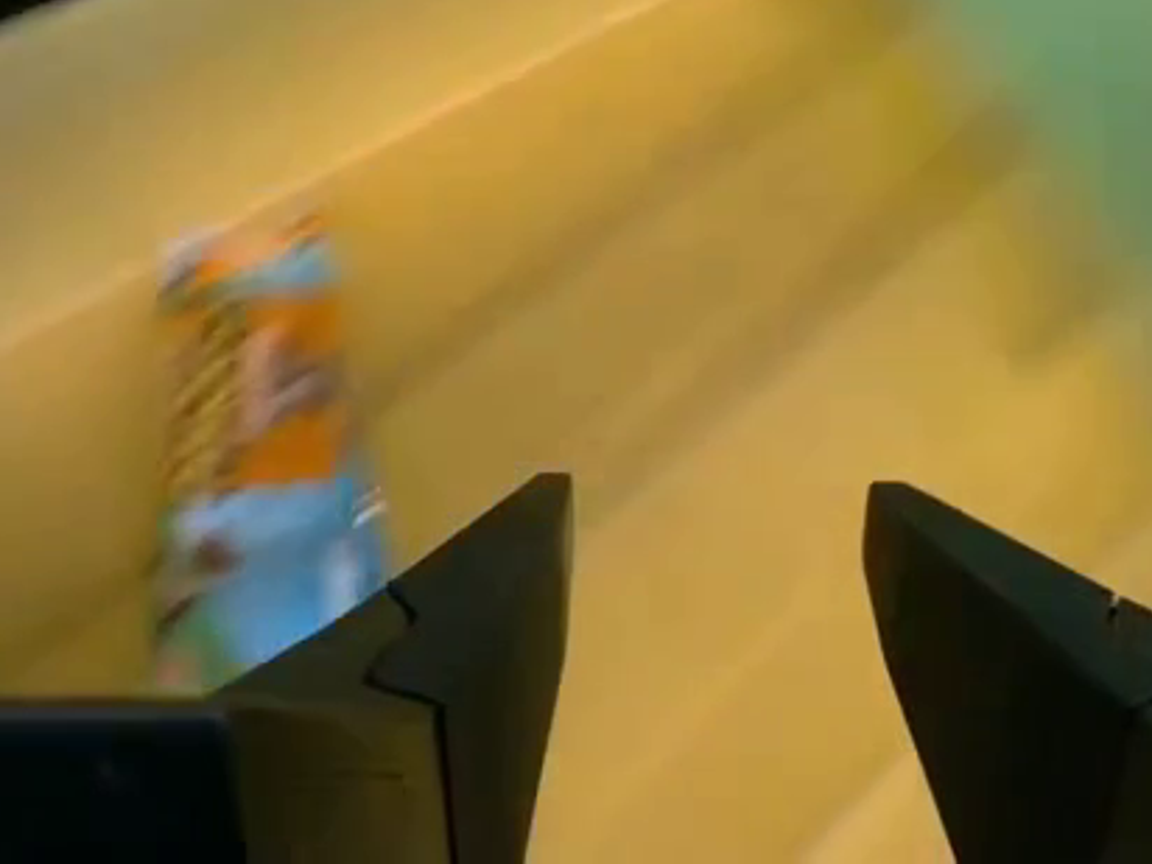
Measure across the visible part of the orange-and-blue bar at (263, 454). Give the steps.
Actual size ≈ 3.2 cm
Edge pixels: (160, 454), (359, 454)
Size in pixels = 359 − 160 = 199 px
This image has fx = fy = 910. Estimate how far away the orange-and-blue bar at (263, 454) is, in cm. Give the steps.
Depth = focal length × actual size / size in pixels = 910 × 3.2 / 199 = 14.6 cm
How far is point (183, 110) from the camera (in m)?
0.177
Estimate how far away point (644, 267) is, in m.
0.202
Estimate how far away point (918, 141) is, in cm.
22.8
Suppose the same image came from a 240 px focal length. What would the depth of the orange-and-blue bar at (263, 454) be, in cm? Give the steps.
Depth = focal length × actual size / size in pixels = 240 × 3.2 / 199 = 3.9 cm
